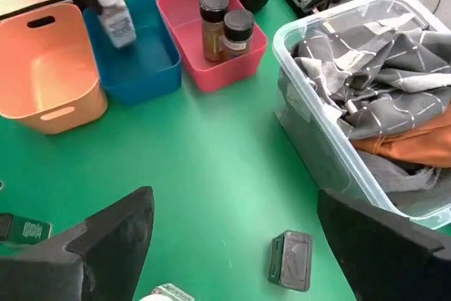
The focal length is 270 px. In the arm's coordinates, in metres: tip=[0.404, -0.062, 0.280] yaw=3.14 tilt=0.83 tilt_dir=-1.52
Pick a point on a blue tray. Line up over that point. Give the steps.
Blue tray: pixel (139, 68)
Spot straight below the gripper: (232, 261)
Gap right in the picture ≈ -0.160 m
Gap up in the picture ≈ 0.326 m
Picture right, in the arm's axes = (cos(yaw), sin(yaw)) = (cos(3.14), sin(3.14)) = (-1.000, 0.002)
Picture up, in the arm's axes = (-sin(yaw), cos(yaw)) = (-0.002, -1.000)
Move = gap right × picture right + gap up × picture up = -0.160 × (-1.000, 0.002) + 0.326 × (-0.002, -1.000) = (0.159, -0.326) m
Goal = tip + move = (0.404, -0.062) + (0.159, -0.326) = (0.563, -0.388) m
Distance to move = √(0.159² + (-0.326)²) = 0.363 m
Lined up already (within 0.02 m)? 0.363 ≥ 0.02, so no
